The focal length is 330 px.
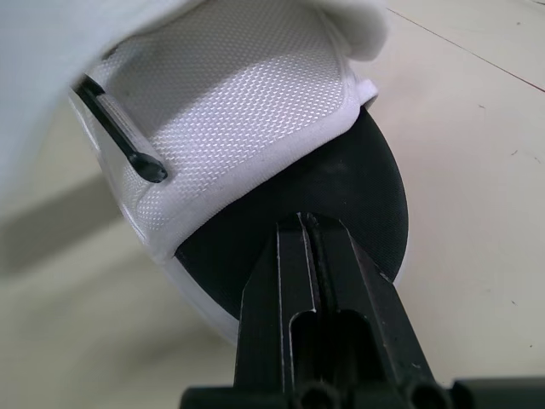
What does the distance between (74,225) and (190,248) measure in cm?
4.5

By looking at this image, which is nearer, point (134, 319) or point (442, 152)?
point (134, 319)

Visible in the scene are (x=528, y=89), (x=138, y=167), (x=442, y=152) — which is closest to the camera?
(x=138, y=167)

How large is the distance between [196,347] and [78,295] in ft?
0.124

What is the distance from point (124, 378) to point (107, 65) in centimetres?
8.3

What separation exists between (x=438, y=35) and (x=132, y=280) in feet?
0.681

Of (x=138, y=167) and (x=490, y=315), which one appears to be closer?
(x=138, y=167)

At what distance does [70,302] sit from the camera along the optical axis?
94 mm

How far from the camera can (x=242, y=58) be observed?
0.093 metres

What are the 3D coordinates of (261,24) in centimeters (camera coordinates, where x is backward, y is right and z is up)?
(-9.6, -0.4, 5.3)

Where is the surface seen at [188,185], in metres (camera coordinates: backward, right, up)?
(-0.086, -0.022, 0.005)

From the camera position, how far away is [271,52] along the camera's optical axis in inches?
3.77

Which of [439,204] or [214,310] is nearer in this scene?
[214,310]

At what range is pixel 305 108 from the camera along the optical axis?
9.4 centimetres

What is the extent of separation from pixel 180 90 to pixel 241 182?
0.098 ft

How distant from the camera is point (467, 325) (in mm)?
99

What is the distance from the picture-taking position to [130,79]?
0.295 ft

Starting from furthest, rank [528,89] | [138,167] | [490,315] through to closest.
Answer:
1. [528,89]
2. [490,315]
3. [138,167]

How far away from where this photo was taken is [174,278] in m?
0.093

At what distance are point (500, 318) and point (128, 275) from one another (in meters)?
0.113

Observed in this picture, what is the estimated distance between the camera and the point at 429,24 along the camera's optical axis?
7.81 inches

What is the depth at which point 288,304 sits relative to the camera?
0.201ft

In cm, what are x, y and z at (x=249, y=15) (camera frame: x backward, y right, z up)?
(-9.6, -0.7, 5.5)
